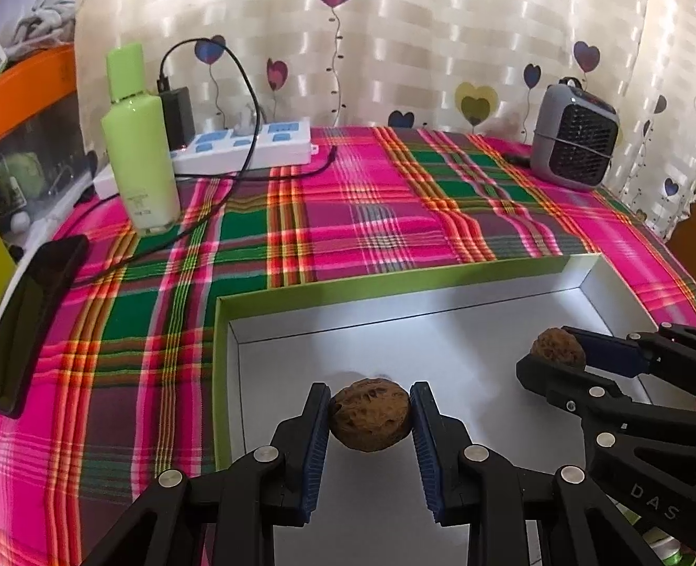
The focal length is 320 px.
Is the green bottle seen at <141, 138> more than 10 cm from where the picture was taken? -> yes
How far into the scene is the green box seen at <220, 353>, counting from the camera? Answer in centimeters. -> about 12.1 cm
how far past the brown walnut seen at <371, 413> is the spot at pixel <552, 346>, depth-wise
Answer in centimeters. -> about 2.9 cm
Which is further into the scene, the spot at pixel <384, 481> or the grey heater seen at <576, 135>? -> the grey heater seen at <576, 135>
Give me the direct distance from the plaid cloth seen at <369, 215> to the charger seen at <178, 118>. Answer in centimeters. -> about 22.8 cm
depth check: the spot at pixel <247, 230> vs the spot at pixel <331, 553>, which is farther -> the spot at pixel <247, 230>
Quick one: depth of the charger seen at <178, 118>? Answer in centimeters. -> about 26.9 cm
